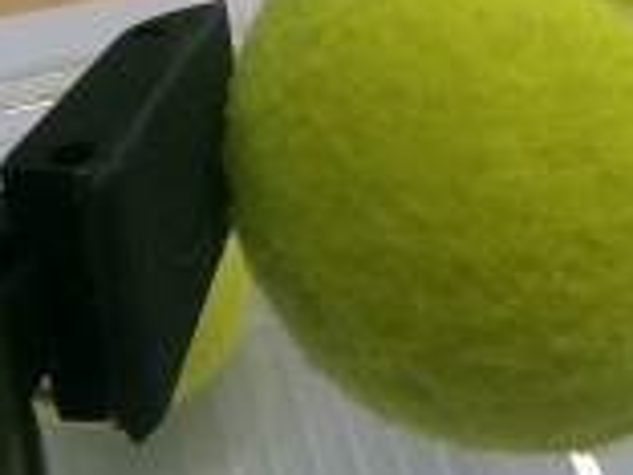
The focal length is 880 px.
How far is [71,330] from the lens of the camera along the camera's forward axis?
0.085 metres

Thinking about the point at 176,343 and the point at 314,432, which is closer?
the point at 176,343

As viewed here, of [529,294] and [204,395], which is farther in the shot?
[204,395]

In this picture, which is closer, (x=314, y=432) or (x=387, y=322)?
(x=387, y=322)

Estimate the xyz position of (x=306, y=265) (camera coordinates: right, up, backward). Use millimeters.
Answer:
(-1, -3, -95)

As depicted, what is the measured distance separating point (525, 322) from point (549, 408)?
0.037 feet

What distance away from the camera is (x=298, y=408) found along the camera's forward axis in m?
0.250

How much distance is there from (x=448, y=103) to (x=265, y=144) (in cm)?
2.3

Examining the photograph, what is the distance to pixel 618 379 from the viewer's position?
8.5 centimetres

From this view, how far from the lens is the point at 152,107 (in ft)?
0.285

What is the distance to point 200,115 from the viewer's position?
9.8cm

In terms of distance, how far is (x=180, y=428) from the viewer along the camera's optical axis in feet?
0.820

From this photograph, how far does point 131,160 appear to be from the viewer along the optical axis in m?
0.081

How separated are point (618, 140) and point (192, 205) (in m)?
0.045

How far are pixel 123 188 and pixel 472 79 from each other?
0.106ft

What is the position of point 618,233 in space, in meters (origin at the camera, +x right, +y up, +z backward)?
(0.028, 0.000, -0.079)

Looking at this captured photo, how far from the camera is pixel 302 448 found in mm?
244

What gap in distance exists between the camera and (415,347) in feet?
0.293

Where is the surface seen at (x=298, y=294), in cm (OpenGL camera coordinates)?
(-0.2, -0.6, -9.8)

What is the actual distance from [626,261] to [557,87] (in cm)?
1.8
